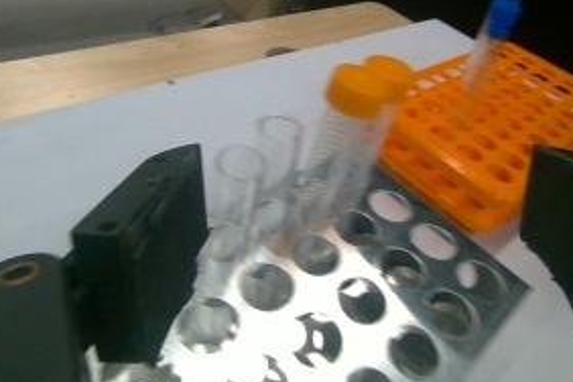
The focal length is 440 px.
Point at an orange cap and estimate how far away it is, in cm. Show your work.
Pixel: (356, 94)
Opposite edges: (332, 79), (383, 105)
Size in the image = √((383 - 332)² + (105 - 79)²) = 57 px
True size ≈ 2.0 cm
Depth = focal length · true size / size in the image = 440 · 2.0 / 57 = 15.4 cm
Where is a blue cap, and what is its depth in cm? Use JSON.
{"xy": [506, 7], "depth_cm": 26.7}
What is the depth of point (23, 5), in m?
1.693
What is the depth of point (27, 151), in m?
0.263
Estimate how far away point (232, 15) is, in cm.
200.4
